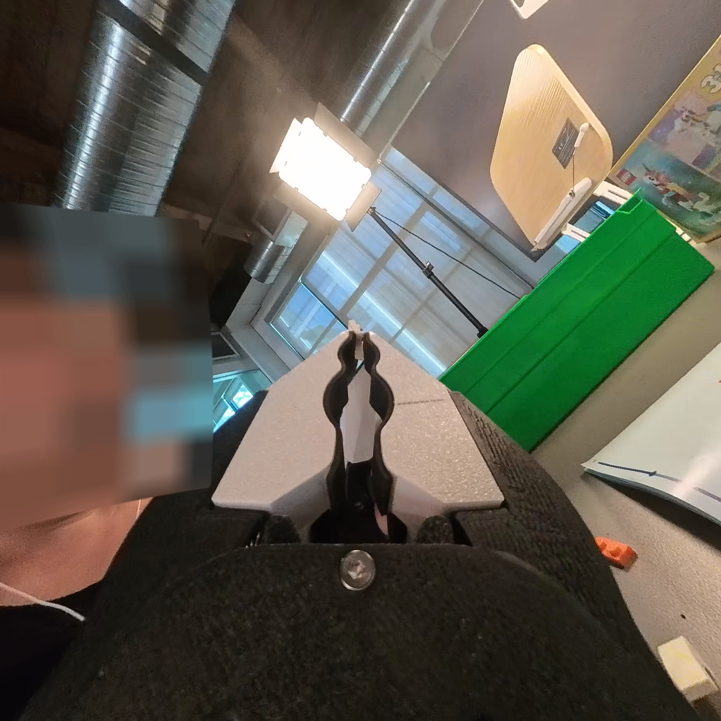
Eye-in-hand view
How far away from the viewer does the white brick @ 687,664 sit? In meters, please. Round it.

0.08 m

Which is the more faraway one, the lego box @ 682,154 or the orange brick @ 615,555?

The lego box

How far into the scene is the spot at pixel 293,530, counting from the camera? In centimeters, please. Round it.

6 cm

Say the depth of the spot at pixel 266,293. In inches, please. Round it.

150 in

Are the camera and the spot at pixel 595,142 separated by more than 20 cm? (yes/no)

Yes

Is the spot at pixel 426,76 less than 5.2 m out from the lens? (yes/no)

Yes

